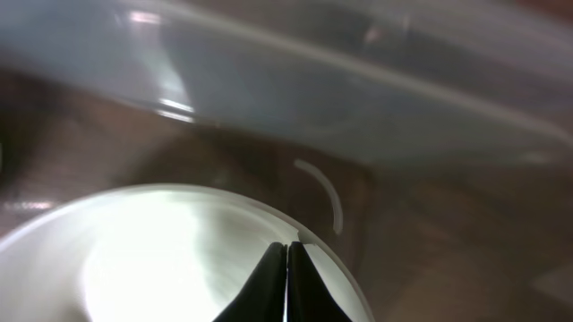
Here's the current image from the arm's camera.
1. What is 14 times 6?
14 times 6 is 84.
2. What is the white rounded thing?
It looks like a white dish, such as a plate or bowl, with a curved rim.
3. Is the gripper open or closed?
It can't be told for sure, as only a dark pointed shape that may be the gripper's tip shows at the bottom edge.
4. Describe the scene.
A white, round-rimmed dish fills the lower left, with a dark pointed shape in front of it at the bottom edge. Behind it is a dark brownish surface, and a blurry, greyish translucent object runs across the top.
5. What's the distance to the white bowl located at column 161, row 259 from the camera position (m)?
0.129
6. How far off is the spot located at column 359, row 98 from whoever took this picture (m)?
0.138
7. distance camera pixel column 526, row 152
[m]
0.150
